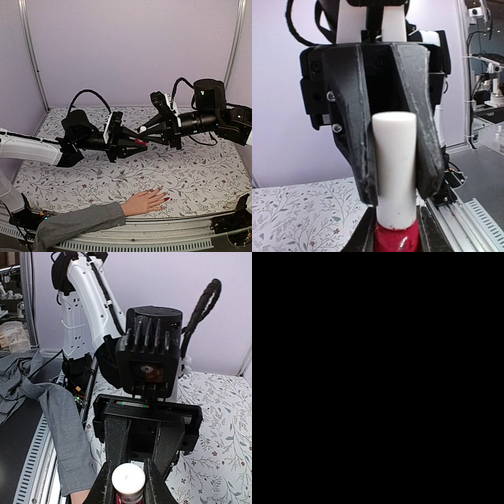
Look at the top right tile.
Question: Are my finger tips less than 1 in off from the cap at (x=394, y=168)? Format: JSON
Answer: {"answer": false}

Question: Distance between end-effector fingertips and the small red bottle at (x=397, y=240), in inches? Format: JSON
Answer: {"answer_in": 1.3}

